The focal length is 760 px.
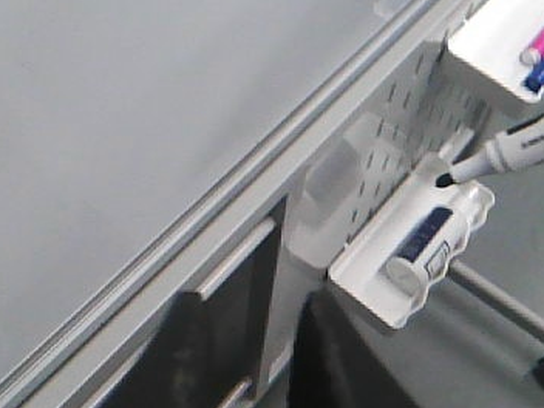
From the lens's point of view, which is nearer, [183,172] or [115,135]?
[115,135]

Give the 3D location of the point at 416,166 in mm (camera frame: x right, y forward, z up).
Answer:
(153, 810, 40)

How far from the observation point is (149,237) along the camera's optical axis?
0.336 m

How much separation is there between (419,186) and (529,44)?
0.207m

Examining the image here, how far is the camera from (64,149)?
0.239m

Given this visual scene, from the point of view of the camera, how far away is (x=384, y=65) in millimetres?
487

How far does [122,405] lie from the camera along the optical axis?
8.1cm

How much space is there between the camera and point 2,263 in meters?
0.250

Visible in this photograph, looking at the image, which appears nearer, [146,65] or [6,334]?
[146,65]

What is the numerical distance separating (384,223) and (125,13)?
0.578 meters

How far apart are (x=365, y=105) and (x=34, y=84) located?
0.301 metres

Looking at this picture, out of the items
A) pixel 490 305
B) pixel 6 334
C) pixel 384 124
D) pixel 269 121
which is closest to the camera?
pixel 6 334

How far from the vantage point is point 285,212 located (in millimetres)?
477

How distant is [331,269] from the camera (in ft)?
2.419

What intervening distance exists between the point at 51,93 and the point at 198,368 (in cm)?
14.8

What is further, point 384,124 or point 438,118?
point 438,118

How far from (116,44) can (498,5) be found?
1.671 ft

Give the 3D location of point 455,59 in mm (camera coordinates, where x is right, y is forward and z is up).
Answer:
(148, 613, 117)

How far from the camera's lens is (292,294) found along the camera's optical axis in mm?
649

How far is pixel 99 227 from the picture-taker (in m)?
0.290

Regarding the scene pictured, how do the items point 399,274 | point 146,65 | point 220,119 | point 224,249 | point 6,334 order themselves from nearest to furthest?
1. point 146,65
2. point 6,334
3. point 220,119
4. point 224,249
5. point 399,274

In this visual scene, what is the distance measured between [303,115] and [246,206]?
6.1cm

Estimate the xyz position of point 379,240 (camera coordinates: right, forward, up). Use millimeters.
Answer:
(106, 764, -35)
